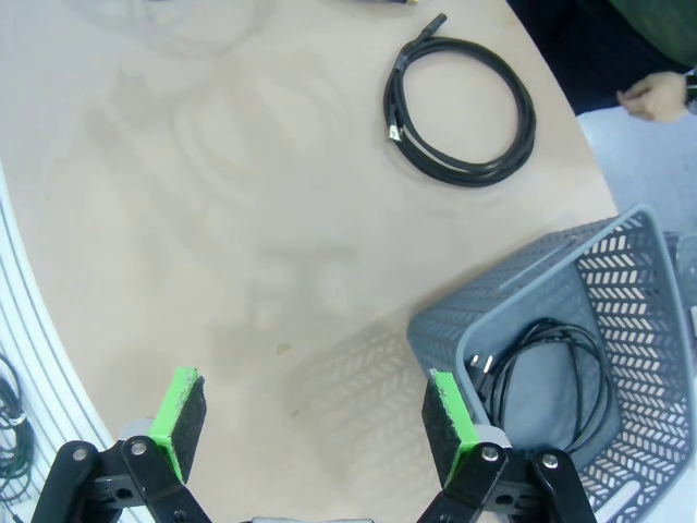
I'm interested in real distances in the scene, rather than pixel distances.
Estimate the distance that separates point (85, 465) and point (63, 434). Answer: Estimated: 0.329 m.
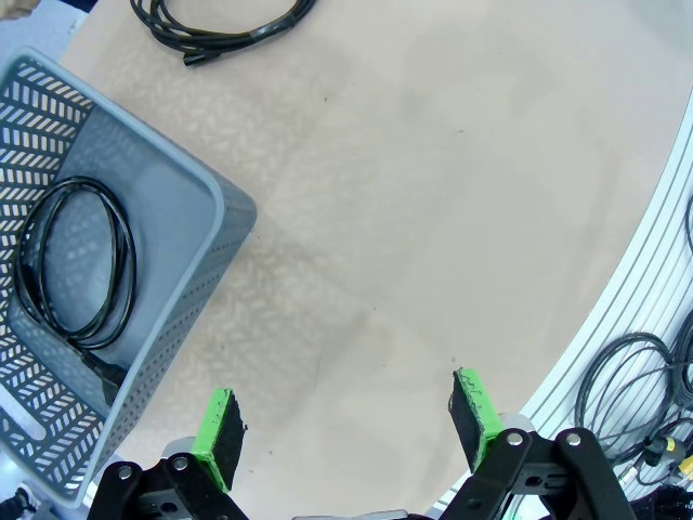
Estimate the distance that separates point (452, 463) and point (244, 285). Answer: Estimated: 0.268 m.
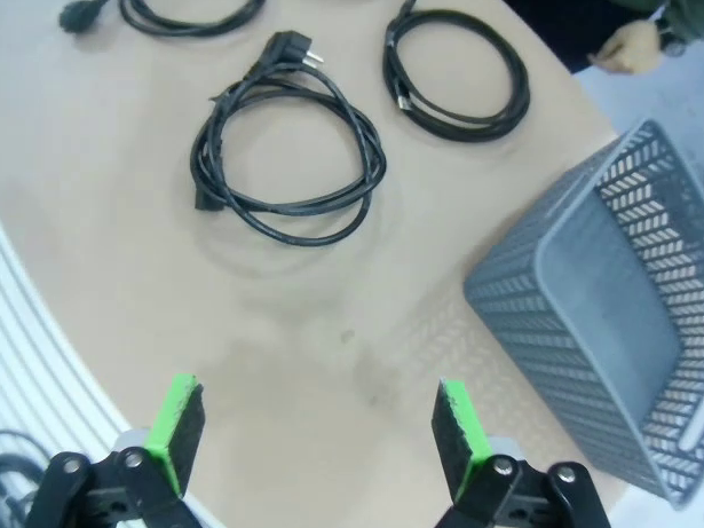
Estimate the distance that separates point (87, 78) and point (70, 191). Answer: Estimated: 0.119 m.
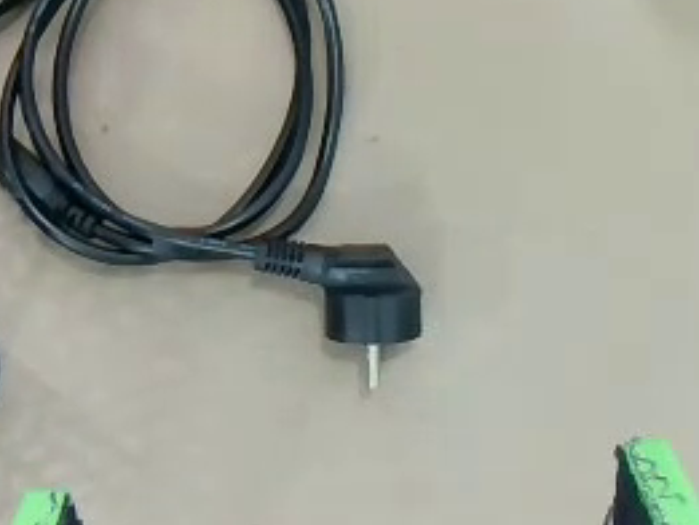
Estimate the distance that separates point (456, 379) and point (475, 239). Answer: Estimated: 0.058 m.
